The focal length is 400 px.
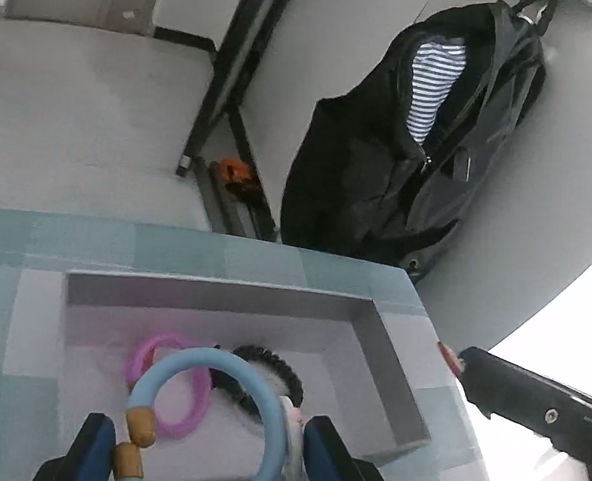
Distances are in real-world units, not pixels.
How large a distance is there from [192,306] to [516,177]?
43.3 centimetres

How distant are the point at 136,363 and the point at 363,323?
0.14m

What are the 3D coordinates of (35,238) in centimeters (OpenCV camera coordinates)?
(-16.9, -0.8, 22.4)

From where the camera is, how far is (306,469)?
0.345 feet

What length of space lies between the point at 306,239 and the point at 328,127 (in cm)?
16.6

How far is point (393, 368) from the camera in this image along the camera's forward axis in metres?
0.22

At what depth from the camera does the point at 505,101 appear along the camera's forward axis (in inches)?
15.33

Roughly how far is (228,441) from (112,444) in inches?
4.41

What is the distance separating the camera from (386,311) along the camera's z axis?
0.35 m

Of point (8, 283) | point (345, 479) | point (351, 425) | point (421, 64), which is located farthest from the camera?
point (421, 64)

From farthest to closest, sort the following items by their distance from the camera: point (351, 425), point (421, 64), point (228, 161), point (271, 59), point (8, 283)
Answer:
point (271, 59)
point (228, 161)
point (421, 64)
point (351, 425)
point (8, 283)

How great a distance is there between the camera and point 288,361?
0.25 meters

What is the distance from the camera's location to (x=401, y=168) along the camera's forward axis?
443mm

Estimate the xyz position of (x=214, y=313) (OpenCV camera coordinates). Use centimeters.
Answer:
(-4.3, 3.9, 20.8)

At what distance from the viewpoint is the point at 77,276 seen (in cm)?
15.5

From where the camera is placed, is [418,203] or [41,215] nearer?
[41,215]

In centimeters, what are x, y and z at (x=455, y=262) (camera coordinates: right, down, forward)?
(21.5, 2.0, 50.9)

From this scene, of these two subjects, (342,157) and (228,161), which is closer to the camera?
(342,157)

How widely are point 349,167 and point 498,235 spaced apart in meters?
0.20

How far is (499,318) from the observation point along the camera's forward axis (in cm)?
43.4

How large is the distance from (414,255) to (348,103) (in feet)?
0.78

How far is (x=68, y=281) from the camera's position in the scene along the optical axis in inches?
6.03

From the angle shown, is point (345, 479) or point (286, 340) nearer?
point (345, 479)
